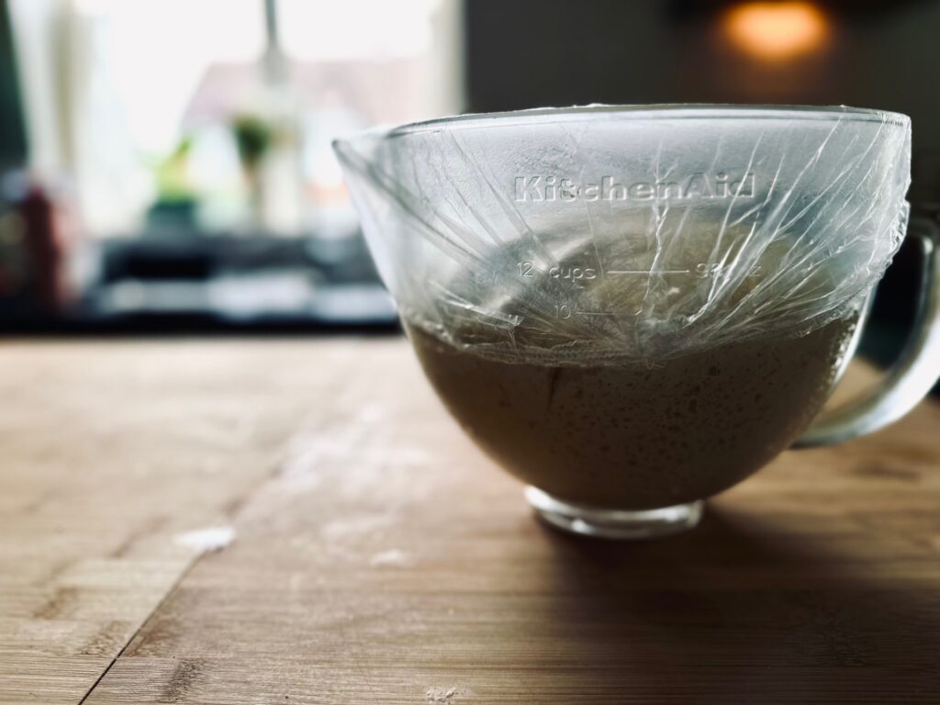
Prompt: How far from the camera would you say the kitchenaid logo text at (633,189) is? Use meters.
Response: 0.364 m

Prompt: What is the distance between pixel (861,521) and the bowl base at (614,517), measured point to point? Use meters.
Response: 0.124 m

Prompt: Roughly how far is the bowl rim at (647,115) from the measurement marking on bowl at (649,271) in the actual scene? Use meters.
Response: 0.060 m

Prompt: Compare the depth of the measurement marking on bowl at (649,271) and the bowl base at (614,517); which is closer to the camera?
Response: the measurement marking on bowl

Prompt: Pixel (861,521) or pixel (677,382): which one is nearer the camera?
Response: pixel (677,382)

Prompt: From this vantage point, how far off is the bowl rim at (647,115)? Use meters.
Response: 0.351 m

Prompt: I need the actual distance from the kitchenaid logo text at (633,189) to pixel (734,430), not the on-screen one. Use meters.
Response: 0.112 m

